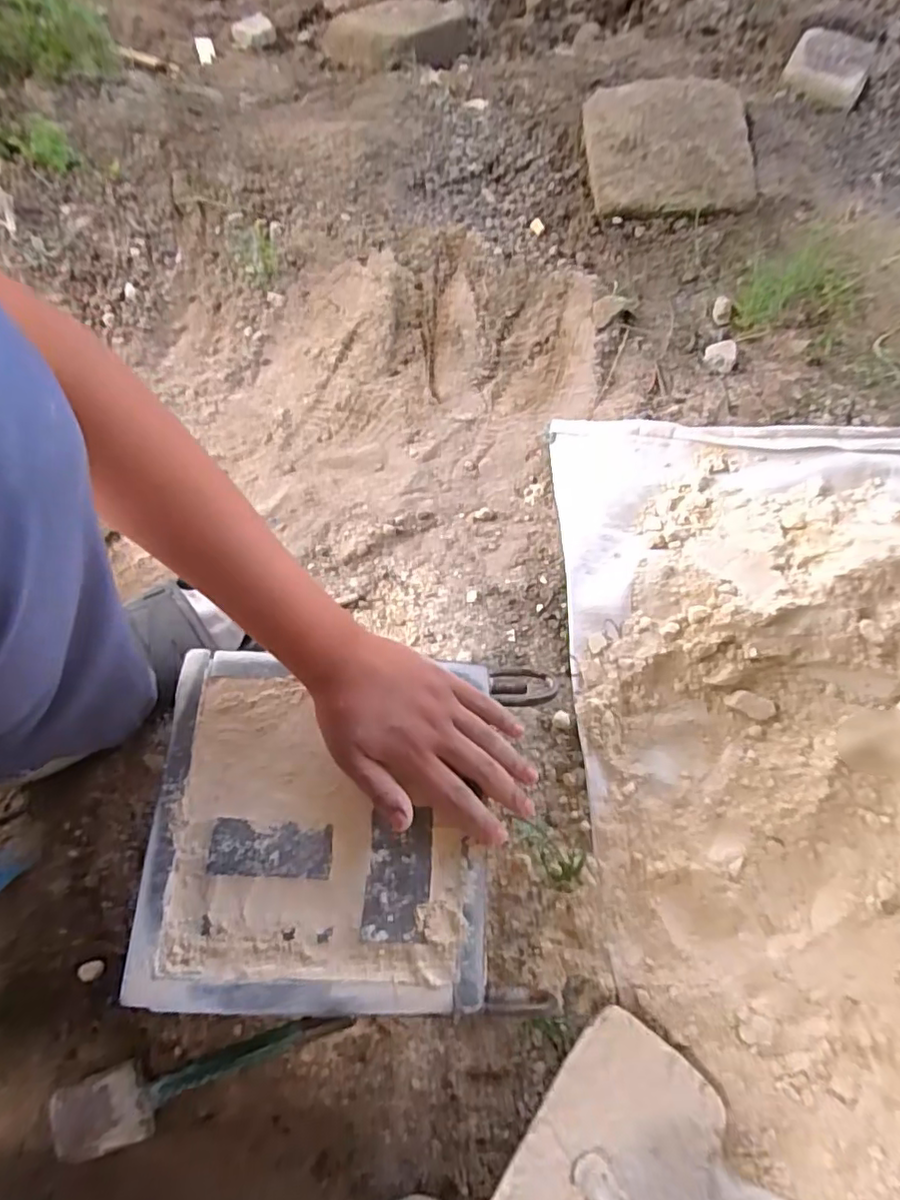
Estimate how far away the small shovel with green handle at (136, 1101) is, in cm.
48.8
